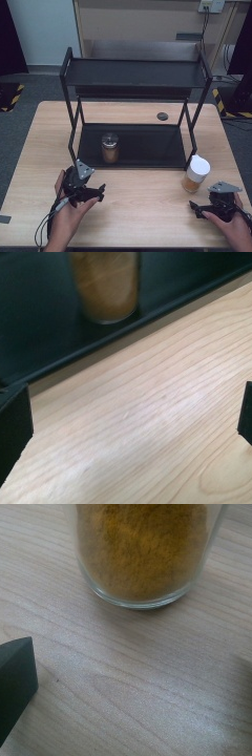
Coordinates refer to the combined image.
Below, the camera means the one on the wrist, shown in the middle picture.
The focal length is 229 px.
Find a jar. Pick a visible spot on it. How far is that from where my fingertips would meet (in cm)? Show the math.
Where the fingertips would meet: pixel (129, 393), depth ≈ 11.4 cm
Jar: pixel (106, 283), depth ≈ 16.8 cm
Forward = object depth − fingertip depth = 16.8 − 11.4 = 5.4 cm
Right of the fingertips ≈ -1.2 cm
Down from the fingertips ≈ -7.7 cm
Distance = √(forward² + right² + down²) = √(5.4² + (-1.2)² + (-7.7)²) = 9.5 cm
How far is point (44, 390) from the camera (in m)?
0.171
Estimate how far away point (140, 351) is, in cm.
18.1
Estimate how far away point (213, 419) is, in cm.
15.1
